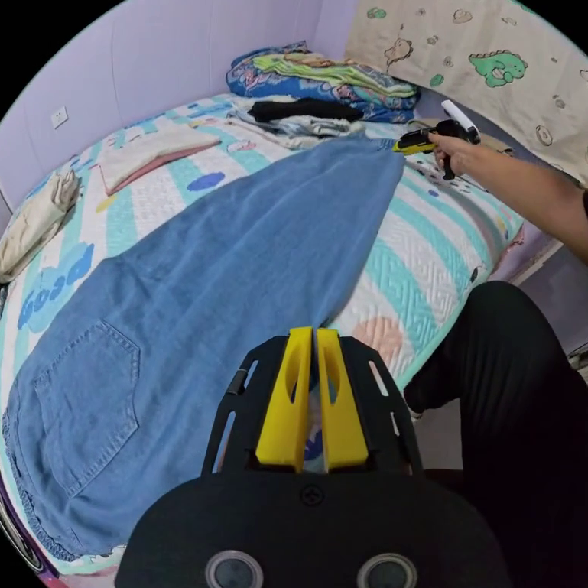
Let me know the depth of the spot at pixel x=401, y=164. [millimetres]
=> Its depth is about 615 millimetres.
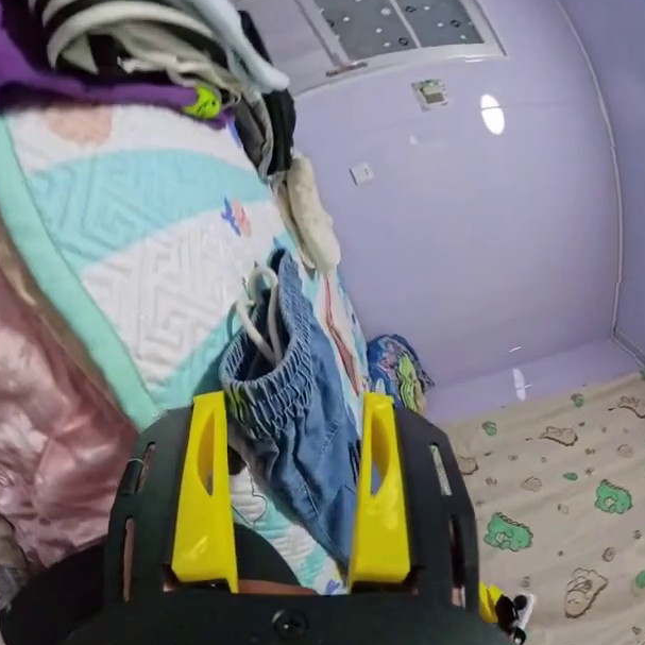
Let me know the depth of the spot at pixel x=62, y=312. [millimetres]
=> Its depth is about 137 millimetres.
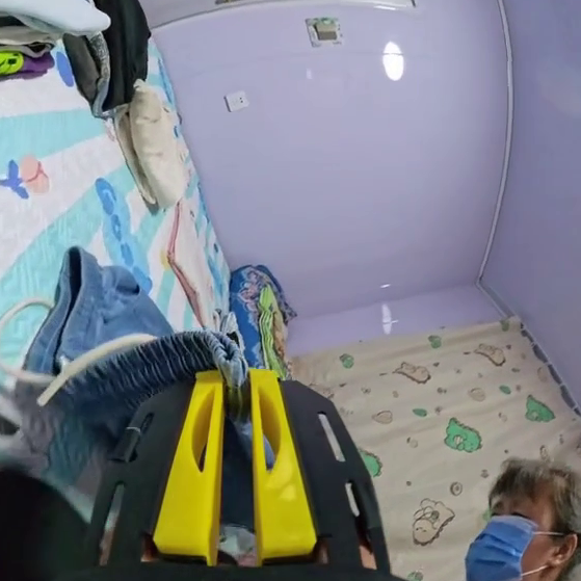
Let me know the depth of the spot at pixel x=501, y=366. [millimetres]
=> Its depth is about 2204 millimetres.
